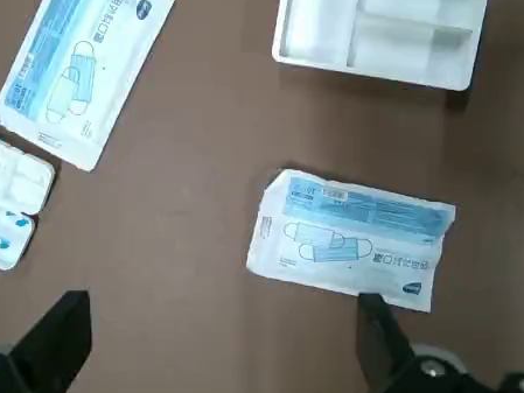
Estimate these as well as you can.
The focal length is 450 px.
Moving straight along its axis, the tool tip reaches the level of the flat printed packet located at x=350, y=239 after 0.41 meters.
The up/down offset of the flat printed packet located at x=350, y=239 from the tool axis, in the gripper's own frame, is 0.11 meters down.
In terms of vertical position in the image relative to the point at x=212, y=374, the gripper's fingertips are further up.
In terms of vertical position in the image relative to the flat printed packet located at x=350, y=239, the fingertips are further down.
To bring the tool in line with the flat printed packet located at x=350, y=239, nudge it right.
